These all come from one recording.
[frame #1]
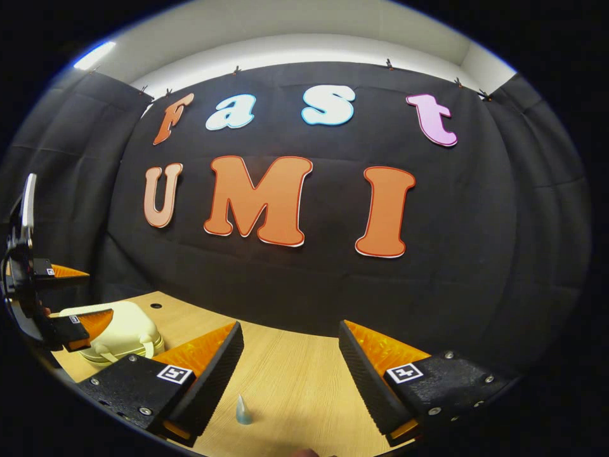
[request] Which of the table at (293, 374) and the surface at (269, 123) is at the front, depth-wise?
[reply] The nearer one is the table at (293, 374).
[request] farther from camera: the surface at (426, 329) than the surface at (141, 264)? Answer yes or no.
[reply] no
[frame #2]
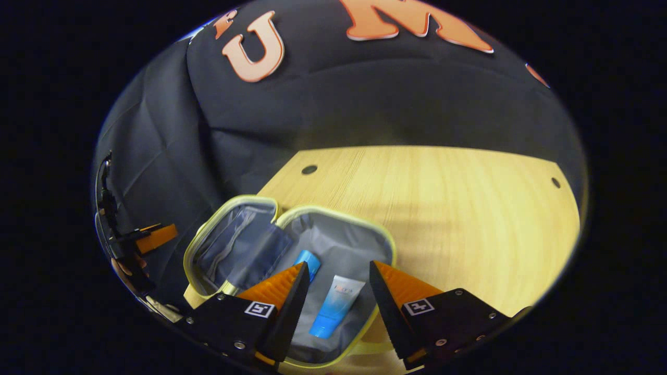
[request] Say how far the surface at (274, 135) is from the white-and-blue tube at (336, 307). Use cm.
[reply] Around 59.3 cm, point to point.
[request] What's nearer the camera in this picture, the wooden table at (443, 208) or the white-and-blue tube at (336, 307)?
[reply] Closer: the white-and-blue tube
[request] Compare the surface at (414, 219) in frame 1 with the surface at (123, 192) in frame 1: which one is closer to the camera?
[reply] The surface at (414, 219) in frame 1 is nearer.
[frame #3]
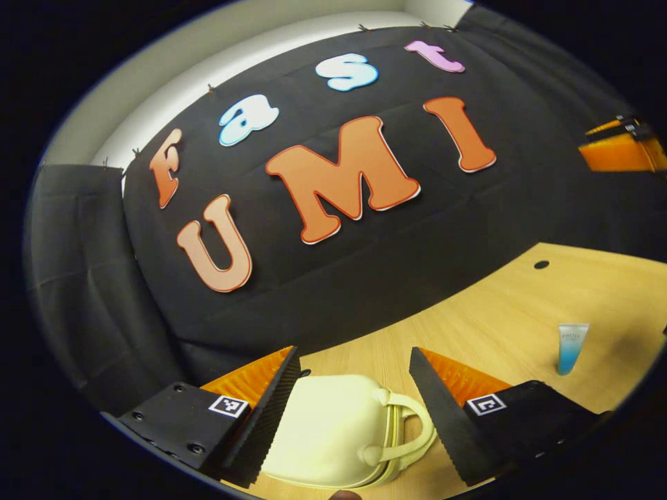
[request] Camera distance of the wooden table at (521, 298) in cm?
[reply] It's 41.4 cm away.
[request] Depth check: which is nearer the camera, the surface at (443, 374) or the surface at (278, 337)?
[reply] Closer: the surface at (443, 374)
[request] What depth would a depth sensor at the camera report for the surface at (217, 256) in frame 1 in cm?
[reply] Somewhere near 64.6 cm.
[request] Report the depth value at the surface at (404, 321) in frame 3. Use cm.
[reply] I'd estimate 67.6 cm.
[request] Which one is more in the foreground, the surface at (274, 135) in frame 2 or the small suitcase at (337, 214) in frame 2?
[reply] The small suitcase at (337, 214) in frame 2, I think.
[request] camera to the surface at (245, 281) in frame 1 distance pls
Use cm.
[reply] I'd estimate 64.1 cm.
